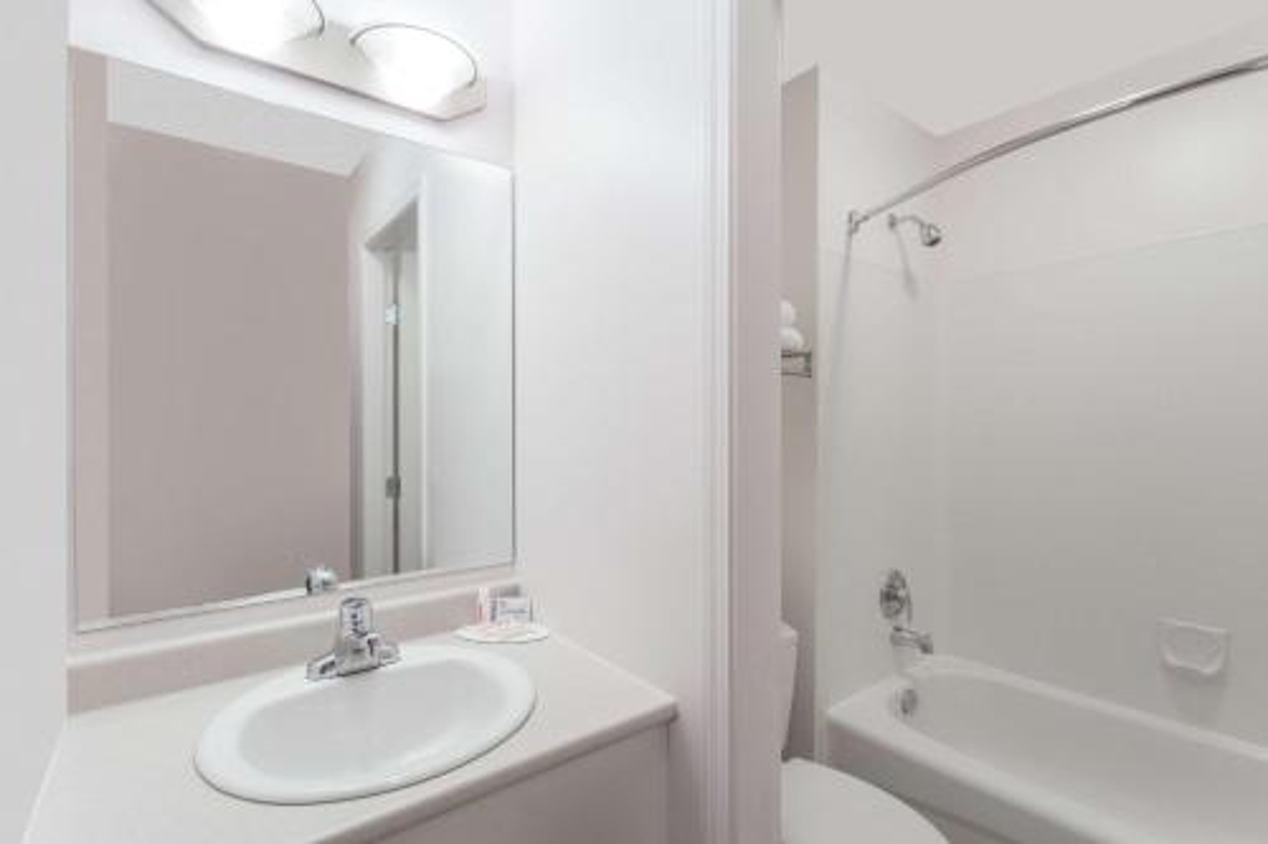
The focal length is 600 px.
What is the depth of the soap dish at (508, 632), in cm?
127.3
